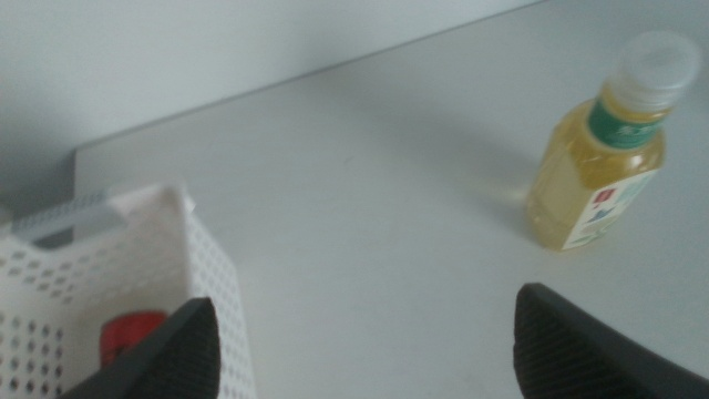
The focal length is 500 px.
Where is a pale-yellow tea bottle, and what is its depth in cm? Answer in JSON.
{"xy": [599, 155], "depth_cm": 31.0}
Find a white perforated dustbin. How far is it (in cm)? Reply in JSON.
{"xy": [211, 261], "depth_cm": 38.1}
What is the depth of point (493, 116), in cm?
50.3
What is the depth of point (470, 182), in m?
0.47
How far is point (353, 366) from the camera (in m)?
0.42
